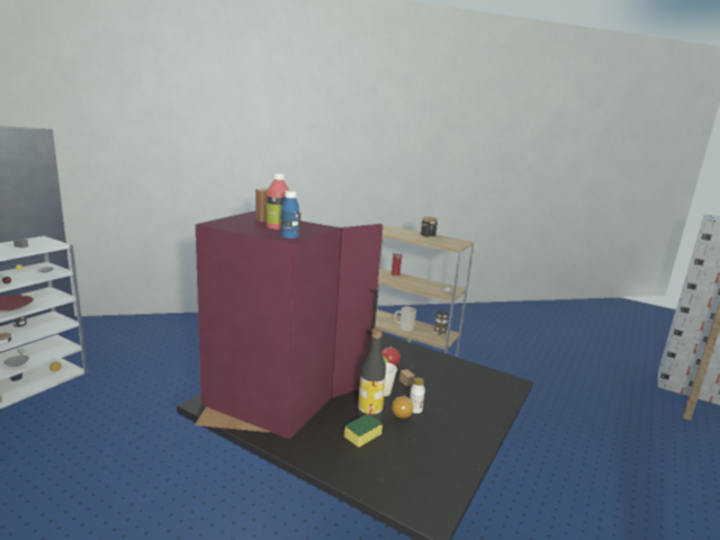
which is nearer, the bottle at pixel [276, 200] or the spot at pixel [501, 392]
Format: JSON
=> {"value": "bottle at pixel [276, 200]"}
What is the distance between the camera and the sponge at pixel [362, 430]? [m] Format: JSON
=> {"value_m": 1.4}
Estimate the distance from the camera to the spot at pixel [338, 430]. [m] Format: JSON
=> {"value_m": 1.5}
